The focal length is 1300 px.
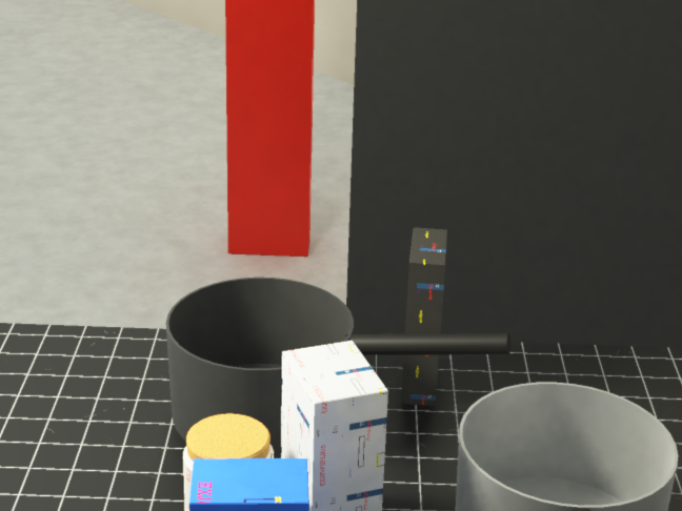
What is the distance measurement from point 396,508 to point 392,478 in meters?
0.05

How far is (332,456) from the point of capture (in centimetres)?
116.3

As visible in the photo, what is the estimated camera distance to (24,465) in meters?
1.34

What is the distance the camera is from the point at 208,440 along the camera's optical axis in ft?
3.88

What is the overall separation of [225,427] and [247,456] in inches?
1.97

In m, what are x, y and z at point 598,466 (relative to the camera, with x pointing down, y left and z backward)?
(0.213, -0.259, -1.318)

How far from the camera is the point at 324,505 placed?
3.888 ft

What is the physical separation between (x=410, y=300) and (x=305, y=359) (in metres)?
0.24

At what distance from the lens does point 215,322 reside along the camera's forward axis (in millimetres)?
1481

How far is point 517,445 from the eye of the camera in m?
1.32

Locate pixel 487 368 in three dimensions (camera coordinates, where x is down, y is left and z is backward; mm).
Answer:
(133, -173, -1537)

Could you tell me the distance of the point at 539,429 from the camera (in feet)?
4.32

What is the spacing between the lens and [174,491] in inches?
51.53

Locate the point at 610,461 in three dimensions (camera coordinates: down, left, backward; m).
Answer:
(0.206, -0.270, -1.306)

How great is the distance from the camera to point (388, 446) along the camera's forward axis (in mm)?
1390
